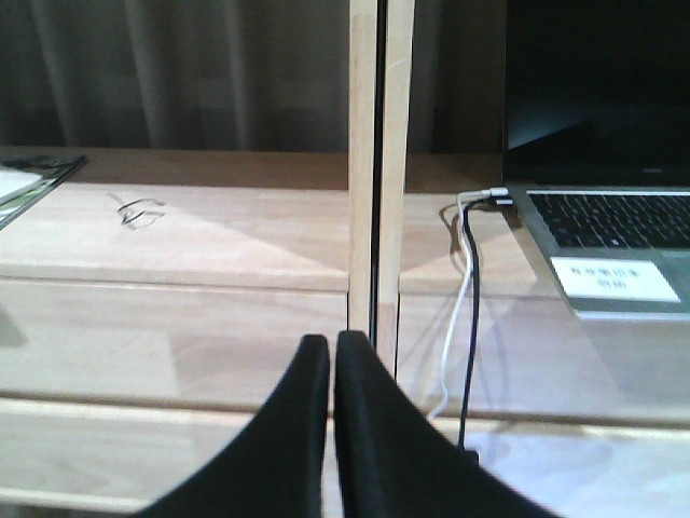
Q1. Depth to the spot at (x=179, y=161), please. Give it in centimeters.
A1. 68.0 cm

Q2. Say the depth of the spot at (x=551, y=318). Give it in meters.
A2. 0.445 m

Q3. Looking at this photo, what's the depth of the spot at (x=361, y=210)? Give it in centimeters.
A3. 41.4 cm

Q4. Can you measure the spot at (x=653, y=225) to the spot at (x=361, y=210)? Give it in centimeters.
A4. 27.6 cm

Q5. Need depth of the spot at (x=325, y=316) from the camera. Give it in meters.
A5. 0.463 m

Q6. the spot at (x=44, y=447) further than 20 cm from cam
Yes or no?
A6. yes

